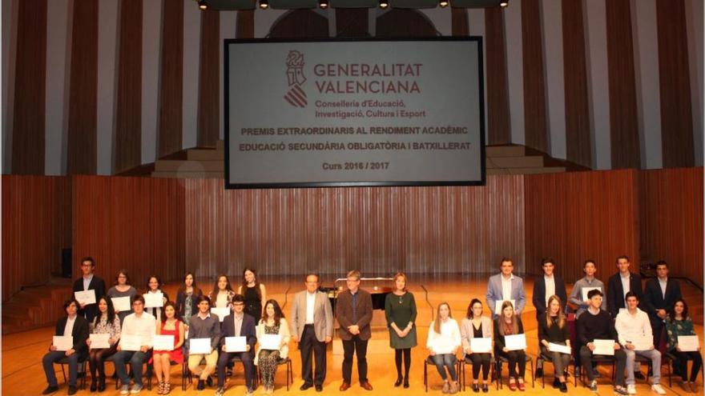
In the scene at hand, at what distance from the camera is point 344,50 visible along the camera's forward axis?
33.6ft

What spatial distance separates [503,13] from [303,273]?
6.66 m

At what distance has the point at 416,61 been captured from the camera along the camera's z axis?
33.5ft

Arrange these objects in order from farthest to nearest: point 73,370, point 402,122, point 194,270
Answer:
point 194,270
point 402,122
point 73,370

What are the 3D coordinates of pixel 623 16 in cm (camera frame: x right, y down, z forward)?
(521, -350, 1245)

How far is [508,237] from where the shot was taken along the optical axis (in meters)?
12.8

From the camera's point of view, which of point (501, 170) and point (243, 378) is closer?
point (243, 378)

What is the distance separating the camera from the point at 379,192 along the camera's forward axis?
1291 centimetres

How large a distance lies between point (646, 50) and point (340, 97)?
6232 millimetres

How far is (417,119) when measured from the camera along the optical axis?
10227mm

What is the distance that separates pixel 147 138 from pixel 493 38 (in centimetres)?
727

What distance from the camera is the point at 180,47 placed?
1292 cm

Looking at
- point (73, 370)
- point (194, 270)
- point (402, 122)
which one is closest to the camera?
point (73, 370)

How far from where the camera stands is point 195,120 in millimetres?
13000

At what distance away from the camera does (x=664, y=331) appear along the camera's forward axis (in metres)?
6.59

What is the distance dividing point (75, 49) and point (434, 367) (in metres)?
9.26

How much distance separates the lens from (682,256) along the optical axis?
10453 millimetres

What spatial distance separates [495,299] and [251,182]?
473 centimetres

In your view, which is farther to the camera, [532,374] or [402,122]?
[402,122]

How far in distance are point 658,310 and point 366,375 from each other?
3.17 metres

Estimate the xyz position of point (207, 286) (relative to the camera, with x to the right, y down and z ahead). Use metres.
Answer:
(-2.50, 1.53, 11.12)

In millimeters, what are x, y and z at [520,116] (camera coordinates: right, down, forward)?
(3410, -1660, 13164)

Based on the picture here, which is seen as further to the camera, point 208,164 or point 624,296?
point 208,164
